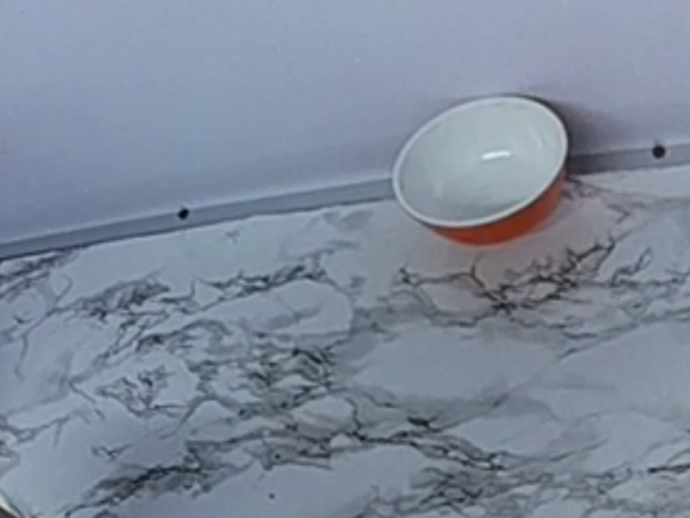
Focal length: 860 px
- range to the orange bowl: 58.6 cm
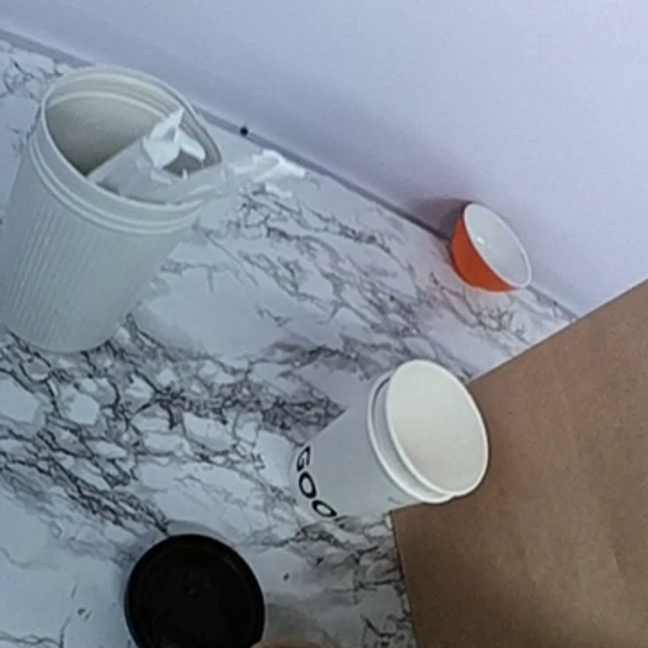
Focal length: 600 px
- range to the lid: 35.5 cm
